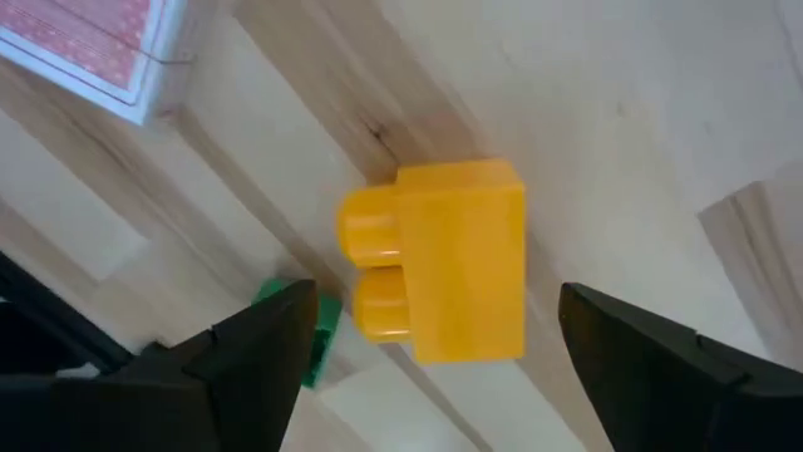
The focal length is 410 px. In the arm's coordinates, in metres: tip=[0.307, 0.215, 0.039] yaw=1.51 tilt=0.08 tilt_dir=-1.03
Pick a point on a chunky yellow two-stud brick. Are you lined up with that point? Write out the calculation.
Chunky yellow two-stud brick: at (438, 261)
Spot straight below the gripper: (440, 264)
Gap right in the picture: about 0.000 m
Gap up in the picture: about 0.000 m
Picture right, in the arm's axes = (cos(yaw), sin(yaw)) = (cos(1.51), sin(1.51)) = (0.061, 0.998)
Picture up, in the arm's axes = (-sin(yaw), cos(yaw)) = (-0.998, 0.061)
Move = gap right * picture right + gap up * picture up = 0.000 * (0.061, 0.998) + 0.000 * (-0.998, 0.061) = (0.000, 0.000) m
New position = tip + move = (0.307, 0.215) + (0.000, 0.000) = (0.307, 0.215) m
Distance to move = sqrt(0.000^2 + 0.000^2) = 0.000 m
Lined up (within 0.02 m)? 0.000 < 0.02, so yes
